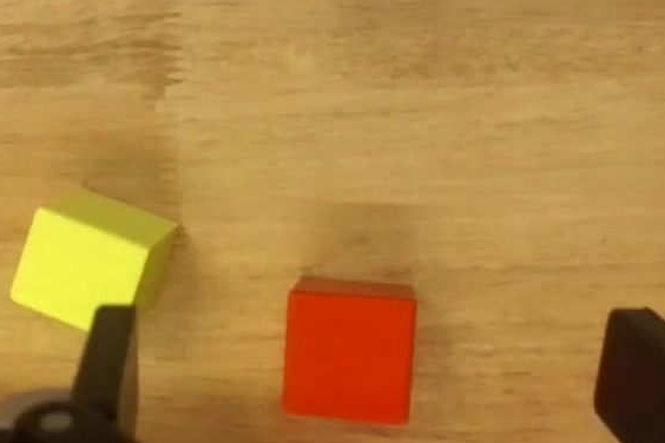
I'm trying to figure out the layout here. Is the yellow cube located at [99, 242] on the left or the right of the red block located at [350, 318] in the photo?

Left

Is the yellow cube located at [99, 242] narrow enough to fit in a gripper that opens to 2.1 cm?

No

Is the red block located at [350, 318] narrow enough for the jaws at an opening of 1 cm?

No

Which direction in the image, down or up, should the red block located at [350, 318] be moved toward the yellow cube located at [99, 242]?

Up

